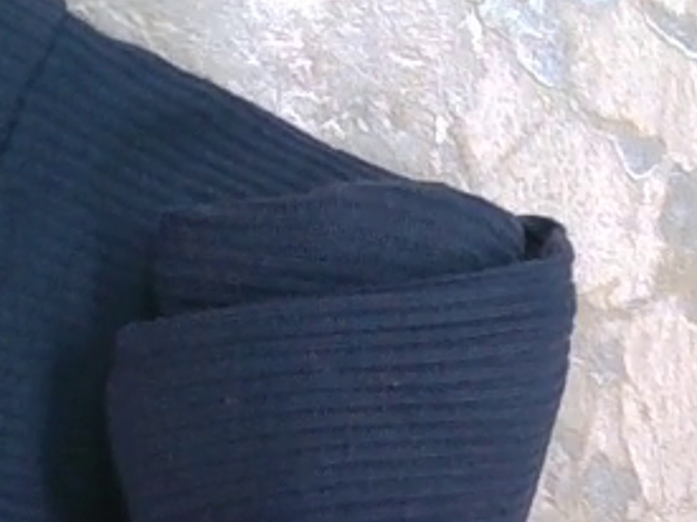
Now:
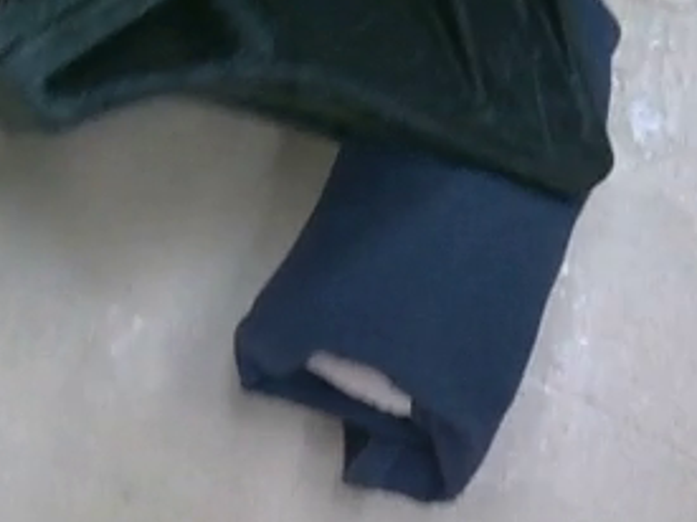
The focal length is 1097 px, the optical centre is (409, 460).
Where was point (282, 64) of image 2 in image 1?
moved
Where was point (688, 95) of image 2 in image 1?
[659, 431]
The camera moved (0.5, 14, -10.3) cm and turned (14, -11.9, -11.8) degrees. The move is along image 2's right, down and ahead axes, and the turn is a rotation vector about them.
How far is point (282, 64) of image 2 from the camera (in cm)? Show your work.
Same point in image 1: it moved, so can't triangulate
Depth ≈ 17.9 cm
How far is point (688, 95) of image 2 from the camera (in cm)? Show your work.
Same point in image 1: (659, 431)
Lens distortion: small
Corrected for the turn = (659, 431) rotated by (-14, 11.9, 11.8) degrees = (897, 794)
Disparity in y = 794 - 95 = 699 px
Pixels from centre = 794 - 460 = 334 px
Depth = (focal length × move down - pixels from centre × move ahead) / disparity = (1097 × 14 - 334 × (-10.3)) / 699 = (15358 - (-3440.2)) / 699 = 18798.2 / 699 = 26.9 cm
